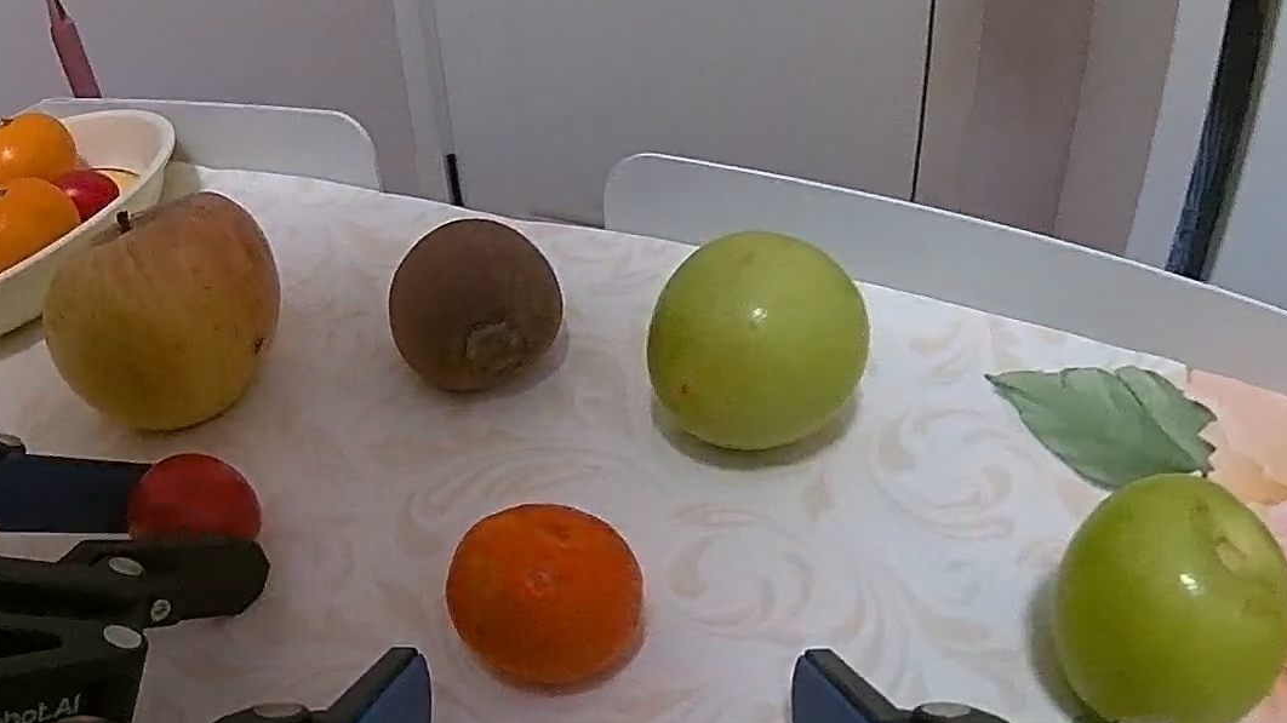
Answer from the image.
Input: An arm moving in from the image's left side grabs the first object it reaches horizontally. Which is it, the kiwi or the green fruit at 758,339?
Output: The kiwi.
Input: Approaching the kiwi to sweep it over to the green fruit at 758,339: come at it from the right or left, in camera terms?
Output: Left.
